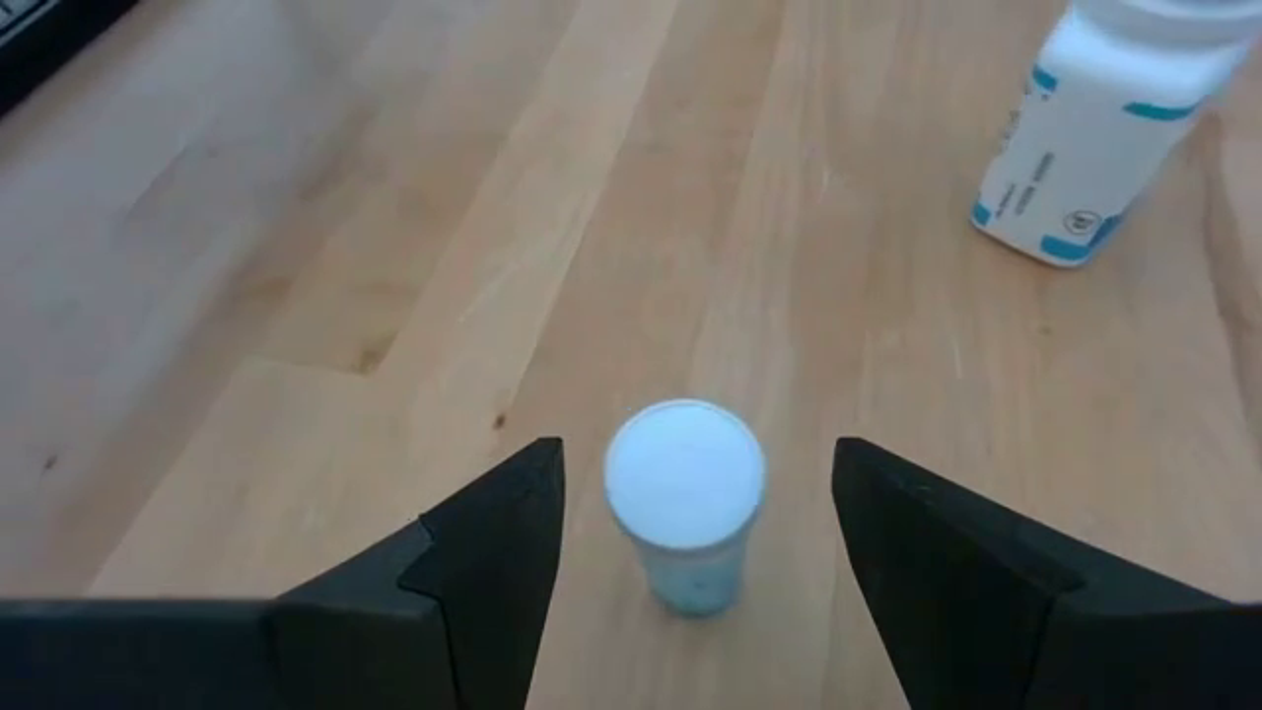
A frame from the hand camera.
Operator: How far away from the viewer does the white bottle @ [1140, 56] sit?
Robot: 0.141 m.
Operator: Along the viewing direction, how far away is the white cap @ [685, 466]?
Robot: 0.103 m.
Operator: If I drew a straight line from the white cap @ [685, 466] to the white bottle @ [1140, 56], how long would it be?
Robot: 0.140 m.
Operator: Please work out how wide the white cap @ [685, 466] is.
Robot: 0.026 m.
